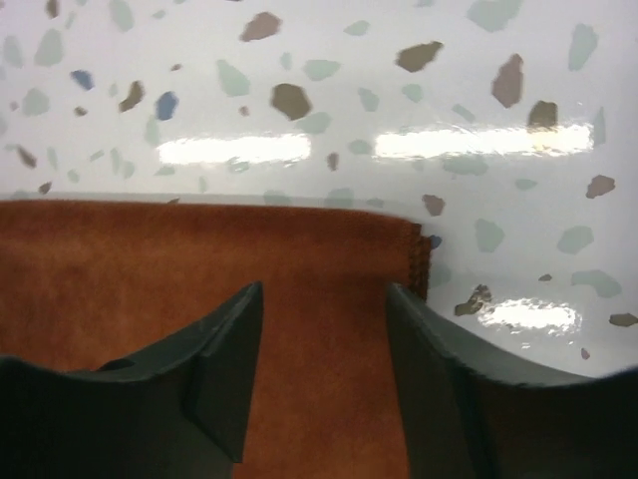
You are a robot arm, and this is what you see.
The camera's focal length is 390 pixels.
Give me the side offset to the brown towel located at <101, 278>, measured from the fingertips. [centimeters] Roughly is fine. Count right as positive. -13
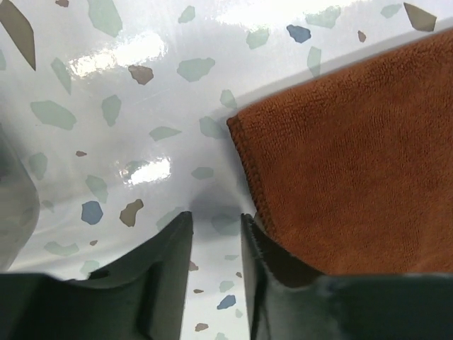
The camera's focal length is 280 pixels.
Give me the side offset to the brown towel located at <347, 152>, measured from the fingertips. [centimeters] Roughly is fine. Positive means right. +7
